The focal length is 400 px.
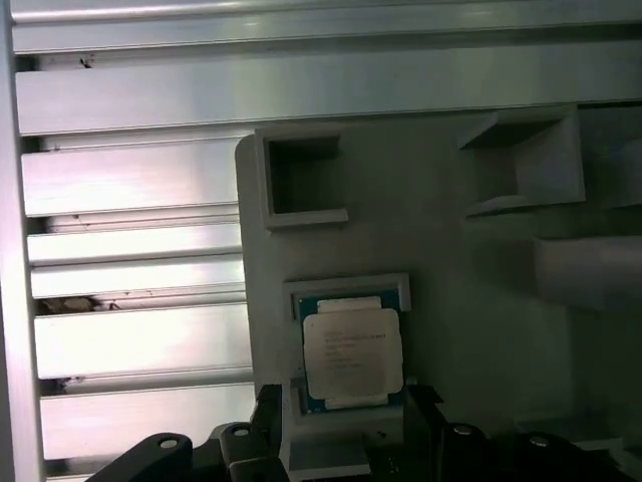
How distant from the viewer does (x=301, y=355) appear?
18.5 cm

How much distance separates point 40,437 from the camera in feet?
0.634

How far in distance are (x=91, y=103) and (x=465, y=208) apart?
0.189 m

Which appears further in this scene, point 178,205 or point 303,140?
point 178,205

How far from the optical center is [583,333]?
193mm

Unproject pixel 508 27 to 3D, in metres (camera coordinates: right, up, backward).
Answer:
(0.095, 0.110, -0.198)

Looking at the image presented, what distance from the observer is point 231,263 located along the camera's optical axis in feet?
0.640

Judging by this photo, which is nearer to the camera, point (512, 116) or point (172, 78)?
point (512, 116)

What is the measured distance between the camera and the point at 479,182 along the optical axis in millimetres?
191

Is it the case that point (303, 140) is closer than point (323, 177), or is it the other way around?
point (303, 140)

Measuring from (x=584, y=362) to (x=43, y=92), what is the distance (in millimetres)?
297

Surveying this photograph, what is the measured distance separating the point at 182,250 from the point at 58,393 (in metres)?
0.094

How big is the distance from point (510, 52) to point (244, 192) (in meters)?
0.150

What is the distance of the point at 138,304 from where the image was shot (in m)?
0.197

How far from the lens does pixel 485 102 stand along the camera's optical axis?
197 millimetres

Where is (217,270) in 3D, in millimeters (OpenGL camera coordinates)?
(-50, -12, -195)

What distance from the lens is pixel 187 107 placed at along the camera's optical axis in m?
0.194

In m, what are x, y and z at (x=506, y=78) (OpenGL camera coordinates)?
(0.094, 0.084, -0.197)

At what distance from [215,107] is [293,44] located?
5.0cm

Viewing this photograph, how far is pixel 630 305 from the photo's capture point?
0.140m

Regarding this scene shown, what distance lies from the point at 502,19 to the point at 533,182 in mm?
87
